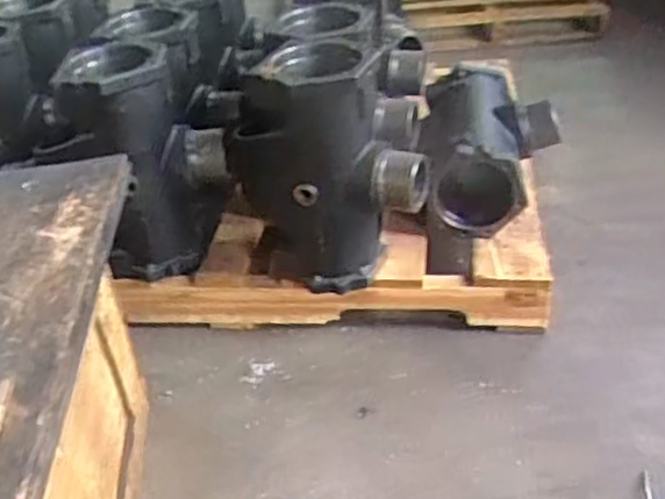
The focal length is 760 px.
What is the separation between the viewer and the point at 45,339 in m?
0.75

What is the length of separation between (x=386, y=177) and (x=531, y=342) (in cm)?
42.3

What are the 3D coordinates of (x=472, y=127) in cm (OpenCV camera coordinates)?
(26.4, -23.1, 144.0)

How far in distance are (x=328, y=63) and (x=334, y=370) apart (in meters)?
0.55

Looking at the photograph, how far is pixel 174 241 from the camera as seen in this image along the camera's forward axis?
1440 millimetres

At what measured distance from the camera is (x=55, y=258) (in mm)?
872

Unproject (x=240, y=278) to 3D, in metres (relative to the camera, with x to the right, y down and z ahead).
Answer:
(-0.177, 0.056, 1.457)

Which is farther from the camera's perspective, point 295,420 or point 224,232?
point 224,232

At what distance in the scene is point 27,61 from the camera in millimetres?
1656

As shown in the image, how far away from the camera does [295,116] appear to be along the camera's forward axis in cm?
120.0

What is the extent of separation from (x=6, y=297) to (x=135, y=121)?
537mm

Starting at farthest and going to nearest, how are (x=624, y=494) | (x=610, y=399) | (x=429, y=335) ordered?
(x=429, y=335) → (x=610, y=399) → (x=624, y=494)

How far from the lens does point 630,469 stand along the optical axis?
115.8cm

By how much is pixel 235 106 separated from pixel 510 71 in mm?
676

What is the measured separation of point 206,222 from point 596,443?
87.5 cm

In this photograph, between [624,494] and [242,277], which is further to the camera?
[242,277]

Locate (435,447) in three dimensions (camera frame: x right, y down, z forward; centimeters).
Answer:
(16.5, 31.8, 124.5)

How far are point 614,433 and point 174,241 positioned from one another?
83.0 cm

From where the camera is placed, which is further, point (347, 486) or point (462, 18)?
point (462, 18)

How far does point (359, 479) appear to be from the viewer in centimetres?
120.1

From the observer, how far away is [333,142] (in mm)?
1295

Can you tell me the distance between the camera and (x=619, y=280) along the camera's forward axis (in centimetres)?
151.8

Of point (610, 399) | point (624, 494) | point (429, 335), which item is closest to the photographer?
point (624, 494)
